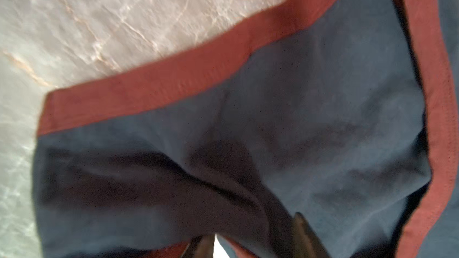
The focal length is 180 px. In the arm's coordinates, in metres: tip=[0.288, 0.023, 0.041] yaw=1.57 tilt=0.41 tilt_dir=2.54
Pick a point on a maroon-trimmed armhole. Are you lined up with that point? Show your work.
Maroon-trimmed armhole: at (177, 77)
Spot straight below the gripper: (242, 194)
Offset right in the image ≈ -0.037 m
Offset up in the image ≈ 0.070 m
Image right, in the arm's axes = (cos(yaw), sin(yaw)) = (cos(1.57), sin(1.57)) = (0.001, 1.000)
Image up, in the arm's axes = (-sin(yaw), cos(yaw)) = (-1.000, 0.001)
Move = offset right × image right + offset up × image up = -0.037 × (0.001, 1.000) + 0.070 × (-1.000, 0.001) = (-0.070, -0.037) m
New position = tip + move = (0.288, 0.023) + (-0.070, -0.037) = (0.218, -0.014) m
Length of the move = √((-0.070)² + (-0.037)²) = 0.079 m
Lined up (within 0.02 m)? 0.079 ≥ 0.02, so no
